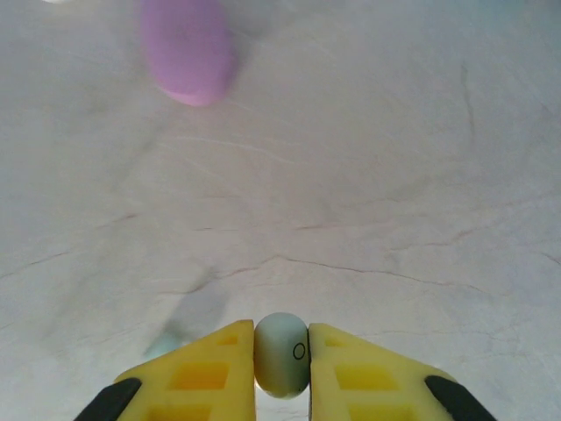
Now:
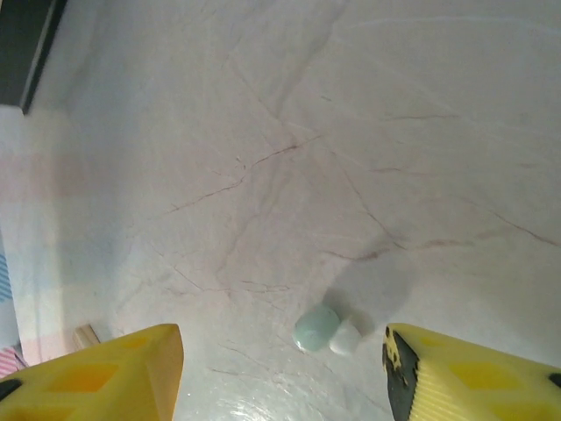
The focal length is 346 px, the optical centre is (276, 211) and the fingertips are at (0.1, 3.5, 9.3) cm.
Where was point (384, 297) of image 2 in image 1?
[209, 315]
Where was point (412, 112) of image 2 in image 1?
[217, 194]
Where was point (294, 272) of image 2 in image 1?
[134, 316]
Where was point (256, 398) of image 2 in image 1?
out of view
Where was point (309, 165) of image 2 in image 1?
[145, 229]
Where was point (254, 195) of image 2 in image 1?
[91, 257]
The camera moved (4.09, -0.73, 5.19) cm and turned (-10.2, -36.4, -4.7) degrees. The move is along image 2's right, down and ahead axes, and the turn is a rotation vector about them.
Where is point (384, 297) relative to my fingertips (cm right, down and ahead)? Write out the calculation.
Same point in image 1: (209, 315)
Lens distortion: small
With the camera's turn undone = (209, 315) rotated by (10.2, 36.4, 4.7) degrees = (433, 258)
Shift in x = 433 - 384 = 49 px
Pixels from centre = 433 - 276 = 157 px
Depth = (focal length * move right - pixels from centre * move ahead) / shift = (346 * 4.09 - 157 * 5.19) / 49 = (1415.14 - 814.83) / 49 = 600.31 / 49 = 12.3 cm
Right of the camera = (x - centre x) * depth / focal length = (384 - 276) * 12.3 / 346 = 3.8 cm
Down from the camera = (y - centre y) * depth / focal length = (297 - 211) * 12.3 / 346 = 3.1 cm
Offset = (right, down, depth) - fingertips = (3.8, 3.1, 12.3) - (0.1, 3.5, 9.3) = (3.7, -0.4, 3.0) cm
Would closing now pinch that exact spot? no
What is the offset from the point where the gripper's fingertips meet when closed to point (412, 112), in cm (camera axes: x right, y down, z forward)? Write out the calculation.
Same point in image 1: (217, 194)
Lens distortion: small
With the camera's turn undone = (217, 194) rotated by (10.2, 36.4, 4.7) degrees = (457, 128)
Shift in x = 457 - 412 = 45 px
Pixels from centre = 457 - 276 = 181 px
Depth = (focal length * move right - pixels from centre * move ahead) / shift = (346 * 4.09 - 181 * 5.19) / 45 = (1415.14 - 939.39) / 45 = 475.75 / 45 = 10.6 cm
Right of the camera = (x - centre x) * depth / focal length = (412 - 276) * 10.6 / 346 = 4.2 cm
Down from the camera = (y - centre y) * depth / focal length = (112 - 211) * 10.6 / 346 = -3.0 cm
Offset = (right, down, depth) - fingertips = (4.2, -3.0, 10.6) - (0.1, 3.5, 9.3) = (4.1, -6.5, 1.3) cm
Would closing now pinch that exact spot? no
